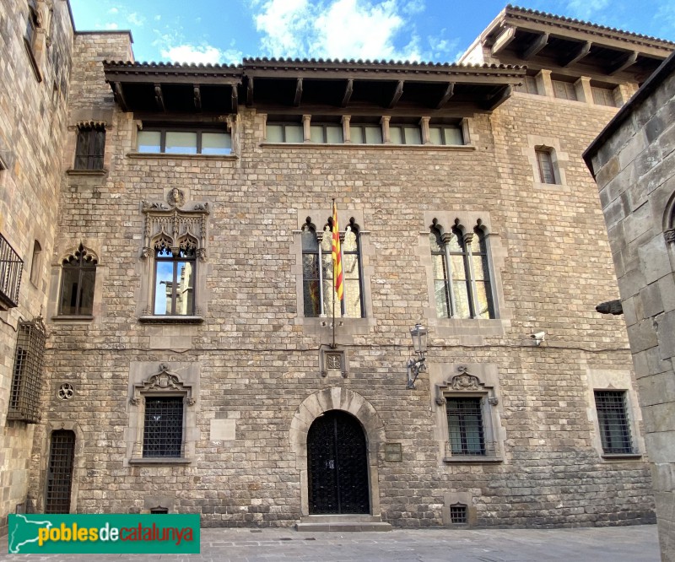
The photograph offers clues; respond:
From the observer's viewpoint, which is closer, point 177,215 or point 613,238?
point 613,238

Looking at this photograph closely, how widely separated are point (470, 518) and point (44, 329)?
1008 cm

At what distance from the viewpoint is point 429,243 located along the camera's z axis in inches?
571

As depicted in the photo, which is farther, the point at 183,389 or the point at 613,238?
the point at 183,389

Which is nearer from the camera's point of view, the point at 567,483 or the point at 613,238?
the point at 613,238

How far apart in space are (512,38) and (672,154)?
10.3 metres

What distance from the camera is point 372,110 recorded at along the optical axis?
15414 mm

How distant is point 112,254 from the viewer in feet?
44.6

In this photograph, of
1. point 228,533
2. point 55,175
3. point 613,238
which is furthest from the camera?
point 55,175

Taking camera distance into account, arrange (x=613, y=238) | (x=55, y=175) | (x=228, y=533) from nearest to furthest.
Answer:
(x=613, y=238)
(x=228, y=533)
(x=55, y=175)

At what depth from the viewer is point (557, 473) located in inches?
515

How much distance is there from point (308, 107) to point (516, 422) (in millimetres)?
9311

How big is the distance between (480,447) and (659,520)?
651 cm

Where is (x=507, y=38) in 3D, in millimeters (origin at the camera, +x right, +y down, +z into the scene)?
(4585, -6542, 15734)

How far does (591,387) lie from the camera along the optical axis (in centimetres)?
1383

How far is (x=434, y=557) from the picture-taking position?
9.12 metres

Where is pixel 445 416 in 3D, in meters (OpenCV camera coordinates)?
(2.43, 3.06, 13.16)

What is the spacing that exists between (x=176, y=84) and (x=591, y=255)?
11.2 m

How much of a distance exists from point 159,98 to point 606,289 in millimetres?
12083

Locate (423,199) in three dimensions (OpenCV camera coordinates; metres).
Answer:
(2.19, -2.06, 14.77)

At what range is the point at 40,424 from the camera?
1229cm

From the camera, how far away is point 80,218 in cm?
1384

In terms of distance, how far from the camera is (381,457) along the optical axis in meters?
12.7
